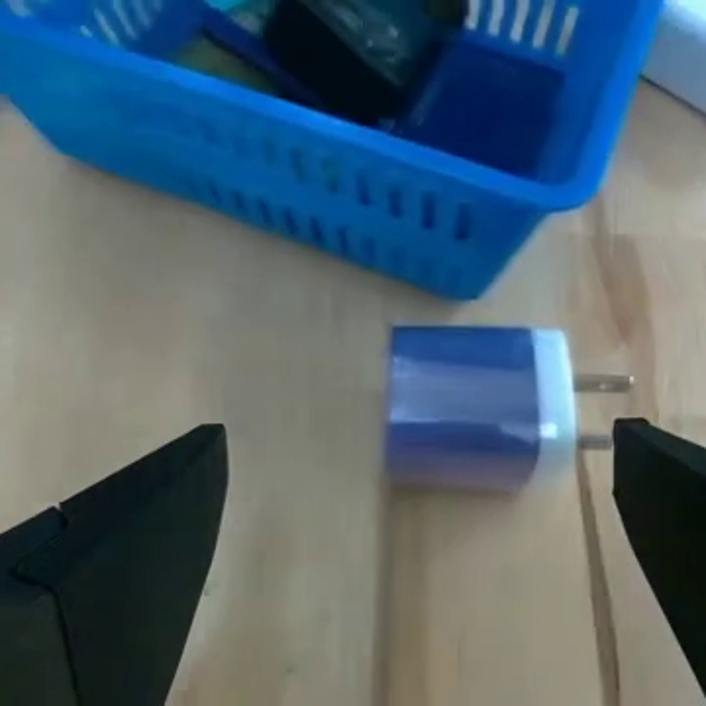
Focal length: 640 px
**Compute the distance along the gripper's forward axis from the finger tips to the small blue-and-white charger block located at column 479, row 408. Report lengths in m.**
0.009 metres

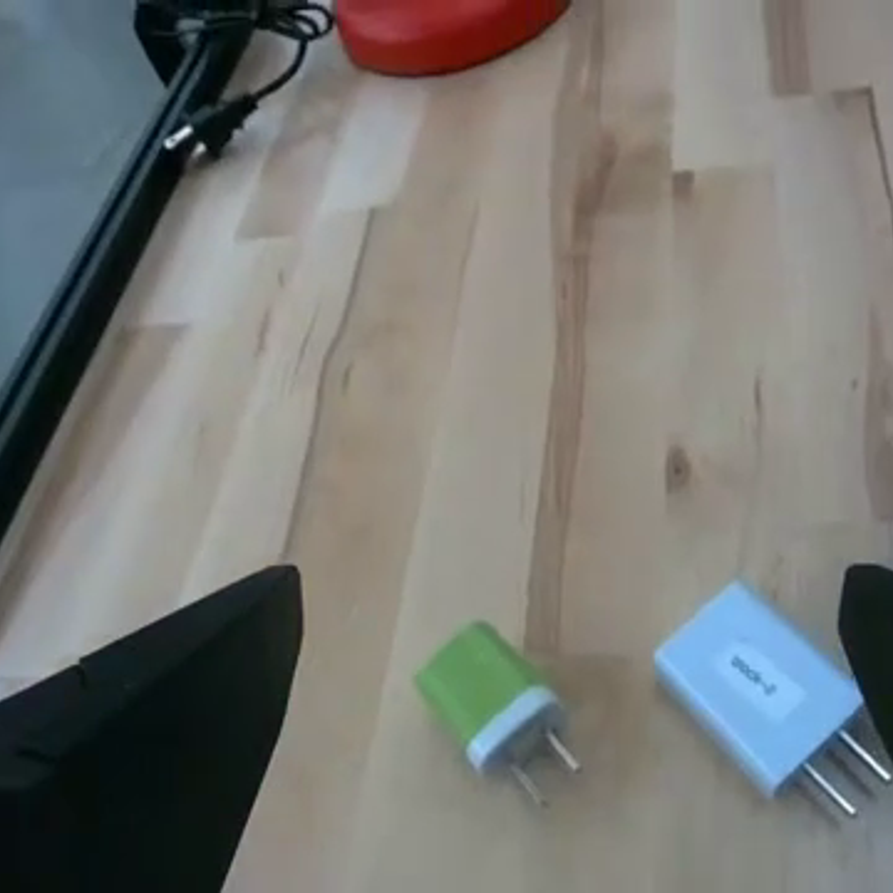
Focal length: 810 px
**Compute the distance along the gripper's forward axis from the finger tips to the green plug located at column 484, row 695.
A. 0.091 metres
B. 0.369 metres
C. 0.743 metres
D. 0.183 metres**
A

